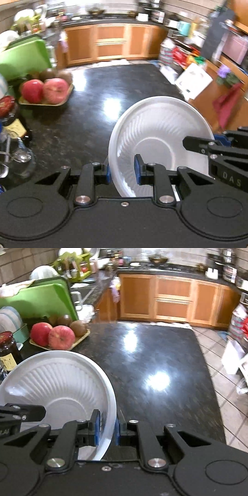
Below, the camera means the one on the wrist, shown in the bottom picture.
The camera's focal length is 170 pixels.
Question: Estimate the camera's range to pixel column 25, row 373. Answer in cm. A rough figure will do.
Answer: approx. 16 centimetres

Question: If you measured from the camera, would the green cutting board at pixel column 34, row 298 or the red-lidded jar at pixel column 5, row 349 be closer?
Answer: the red-lidded jar

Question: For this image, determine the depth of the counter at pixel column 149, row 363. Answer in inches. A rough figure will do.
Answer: approx. 19 inches

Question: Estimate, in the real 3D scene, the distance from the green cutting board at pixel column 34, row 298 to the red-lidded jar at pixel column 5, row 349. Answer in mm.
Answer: approx. 281 millimetres

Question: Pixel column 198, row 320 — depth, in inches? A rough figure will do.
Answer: approx. 99 inches

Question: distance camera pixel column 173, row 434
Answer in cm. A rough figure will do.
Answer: approx. 8 centimetres

